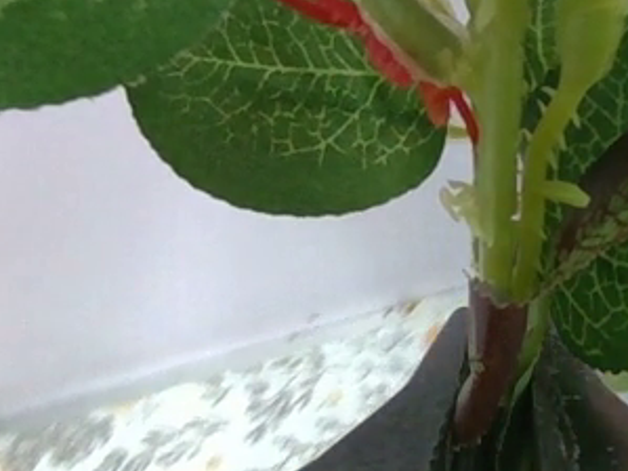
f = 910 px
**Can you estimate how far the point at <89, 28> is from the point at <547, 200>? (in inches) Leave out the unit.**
2.0

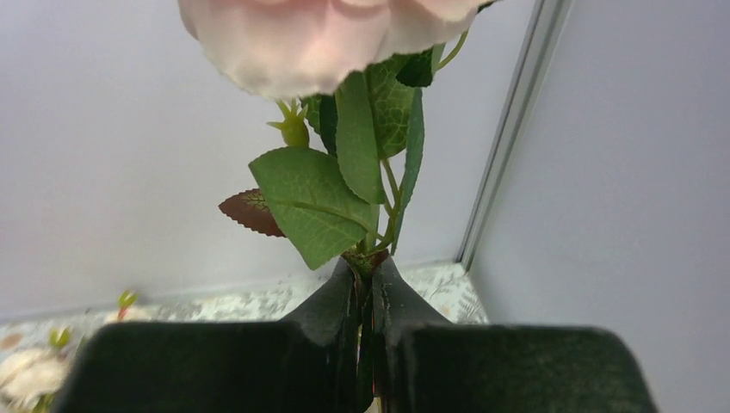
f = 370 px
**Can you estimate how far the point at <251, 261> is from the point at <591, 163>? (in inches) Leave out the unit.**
21.9

